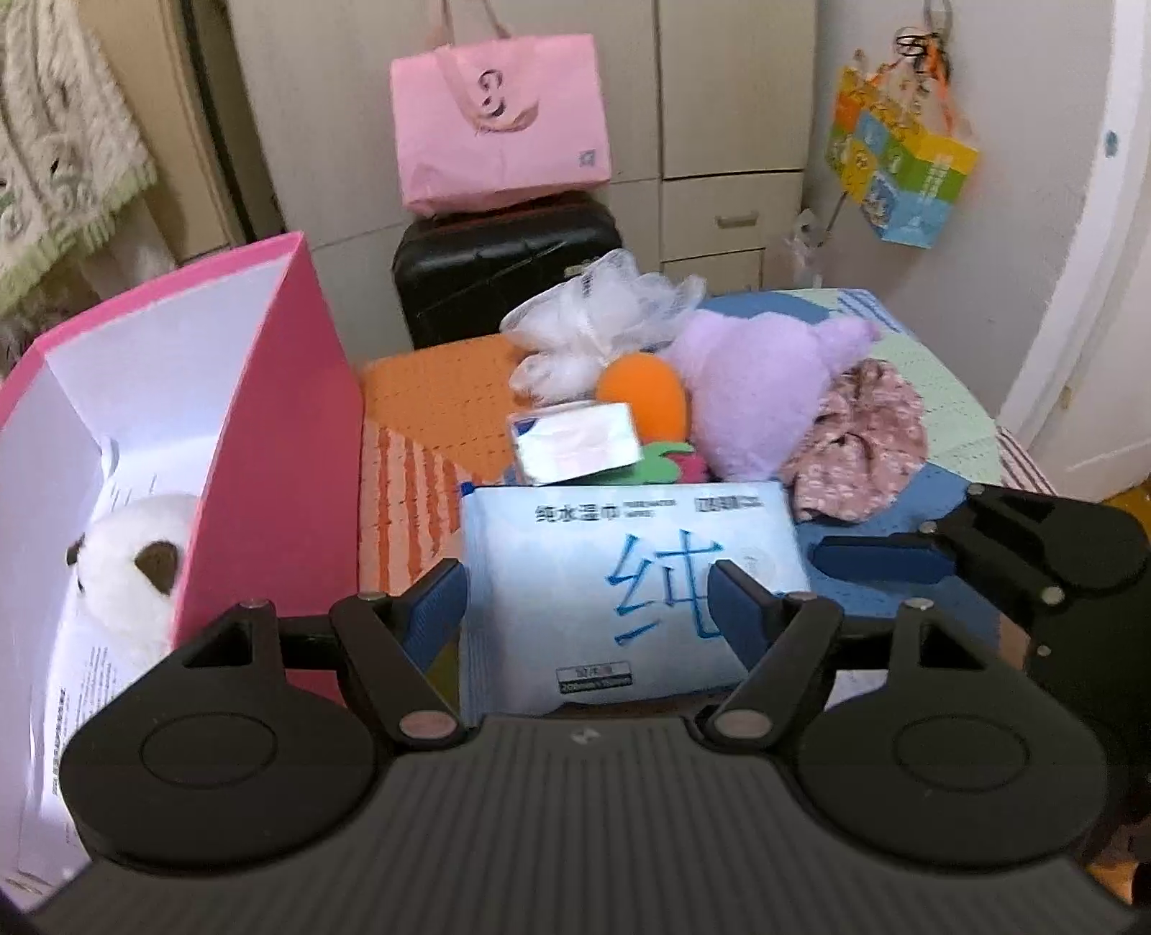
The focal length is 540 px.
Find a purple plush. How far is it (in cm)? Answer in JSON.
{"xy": [763, 389], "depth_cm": 21.2}
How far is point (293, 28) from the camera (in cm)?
56.6
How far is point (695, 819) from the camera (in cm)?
4.2
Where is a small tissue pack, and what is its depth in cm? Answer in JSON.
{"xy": [576, 443], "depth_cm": 19.1}
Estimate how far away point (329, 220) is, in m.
0.830
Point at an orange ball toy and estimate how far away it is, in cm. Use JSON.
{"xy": [644, 400], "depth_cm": 23.7}
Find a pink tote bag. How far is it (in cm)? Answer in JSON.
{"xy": [504, 123], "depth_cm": 69.7}
